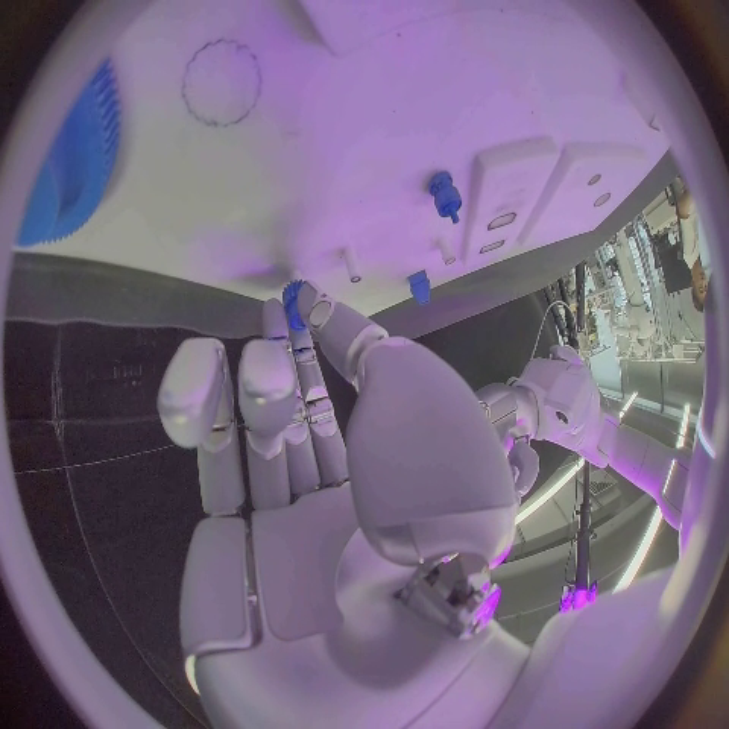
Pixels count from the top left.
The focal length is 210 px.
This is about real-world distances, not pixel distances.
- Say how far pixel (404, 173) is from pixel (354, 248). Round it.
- I'd say 6 centimetres.
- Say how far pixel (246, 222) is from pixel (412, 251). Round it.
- I'd say 12 centimetres.
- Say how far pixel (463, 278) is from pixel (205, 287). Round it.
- I'd say 28 centimetres.
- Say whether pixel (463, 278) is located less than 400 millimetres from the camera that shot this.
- Yes
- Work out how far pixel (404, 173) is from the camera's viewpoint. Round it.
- 8 centimetres.
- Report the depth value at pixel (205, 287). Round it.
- That's 11 centimetres.
